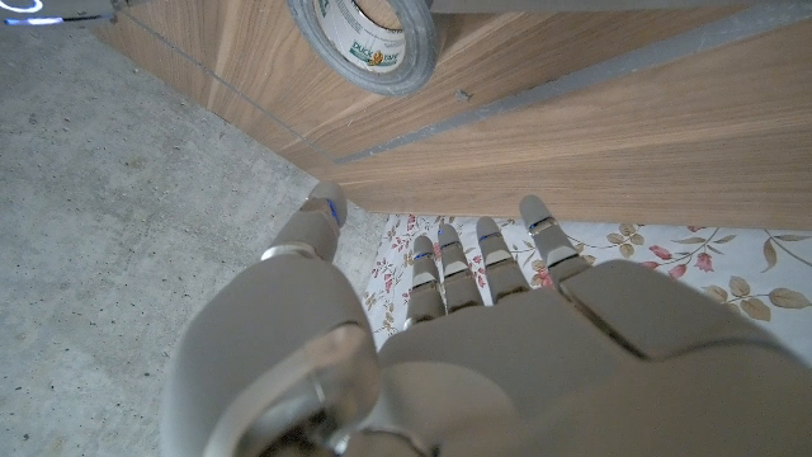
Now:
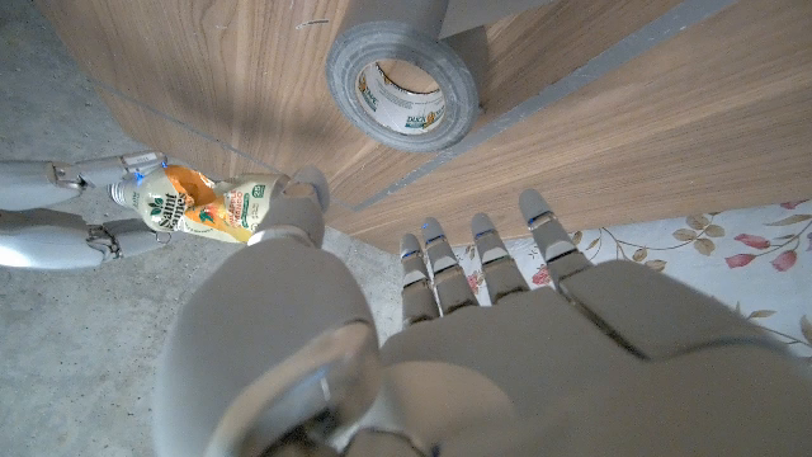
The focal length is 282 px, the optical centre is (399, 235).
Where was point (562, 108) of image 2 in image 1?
[534, 112]
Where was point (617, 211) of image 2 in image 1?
[567, 209]
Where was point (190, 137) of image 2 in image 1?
[169, 53]
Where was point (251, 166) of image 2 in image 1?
[233, 99]
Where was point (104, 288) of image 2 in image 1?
[65, 197]
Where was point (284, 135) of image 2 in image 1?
[273, 75]
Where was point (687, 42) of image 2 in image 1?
[636, 82]
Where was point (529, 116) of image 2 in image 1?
[506, 112]
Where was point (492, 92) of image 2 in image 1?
[477, 83]
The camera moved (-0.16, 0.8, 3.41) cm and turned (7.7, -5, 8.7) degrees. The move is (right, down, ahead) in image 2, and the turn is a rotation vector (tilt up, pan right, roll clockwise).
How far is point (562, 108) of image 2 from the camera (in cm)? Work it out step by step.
Same point in image 1: (534, 112)
Lens distortion: small, but non-square pixels can throw off triangulation
Estimated depth ≈ 26.1 cm
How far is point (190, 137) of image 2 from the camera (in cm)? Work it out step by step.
Same point in image 1: (169, 53)
Lens distortion: small, but non-square pixels can throw off triangulation
Estimated depth ≈ 54.2 cm
